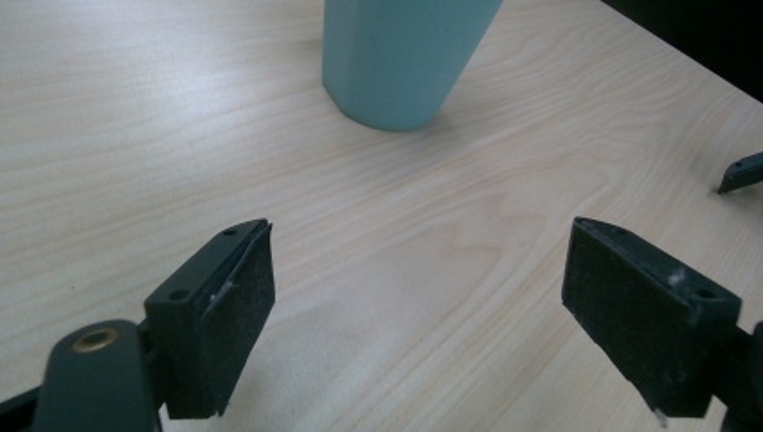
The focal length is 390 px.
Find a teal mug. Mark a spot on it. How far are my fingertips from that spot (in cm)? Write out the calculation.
Where the fingertips would meet: pixel (415, 242), depth ≈ 11.4 cm
Teal mug: pixel (402, 44), depth ≈ 17.1 cm
Forward = object depth - fingertip depth = 17.1 - 11.4 = 5.7 cm
Right of the fingertips ≈ -0.1 cm
Down from the fingertips ≈ -8.3 cm
Distance = √(forward² + right² + down²) = √(5.7² + (-0.1)² + (-8.3)²) = 10.1 cm
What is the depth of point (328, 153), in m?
0.193
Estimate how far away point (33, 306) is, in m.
0.120
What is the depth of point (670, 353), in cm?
6.6
